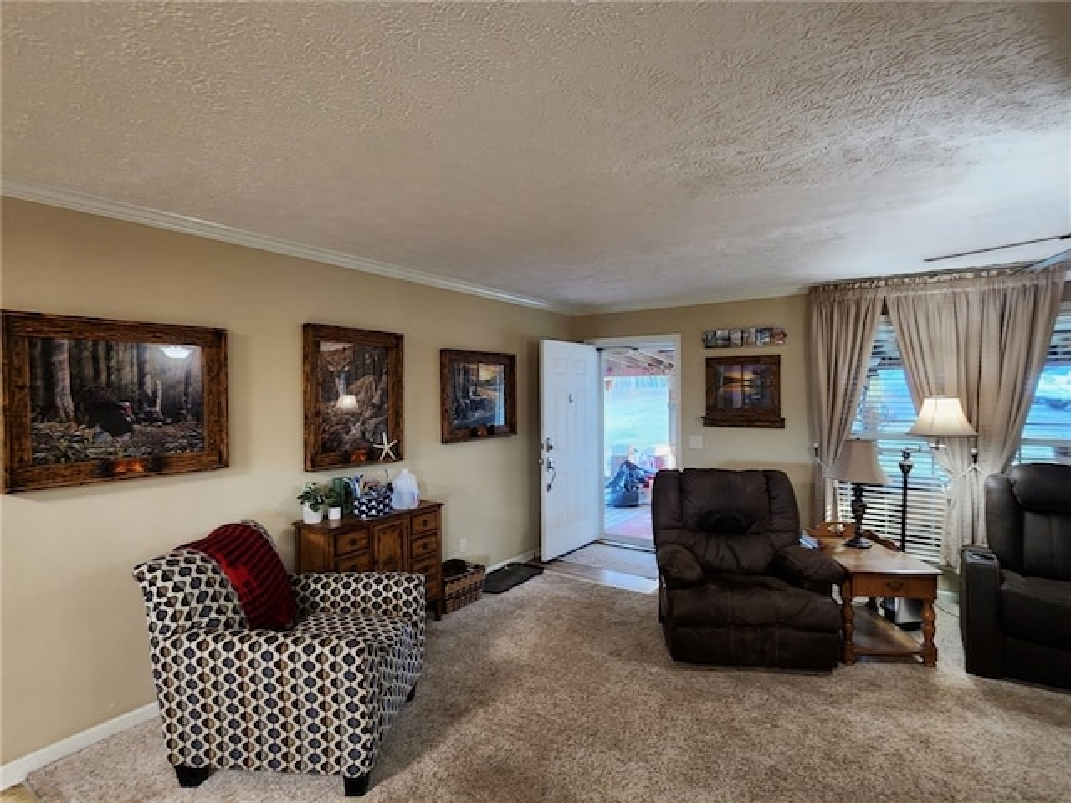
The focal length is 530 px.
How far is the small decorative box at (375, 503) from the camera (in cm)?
344.3
